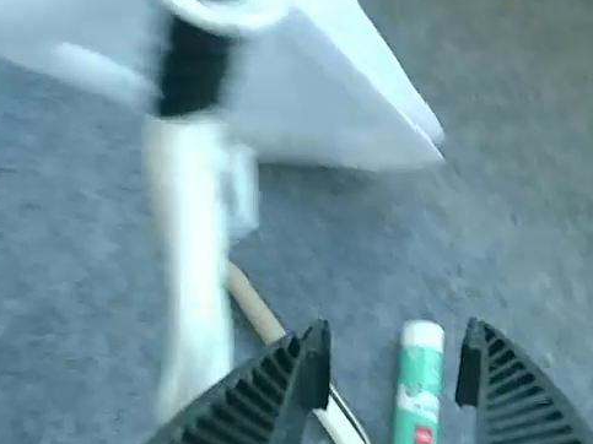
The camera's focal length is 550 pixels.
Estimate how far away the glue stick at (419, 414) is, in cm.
24.4
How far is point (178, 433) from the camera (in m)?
0.09
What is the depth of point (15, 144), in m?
0.33
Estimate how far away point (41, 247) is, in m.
0.30
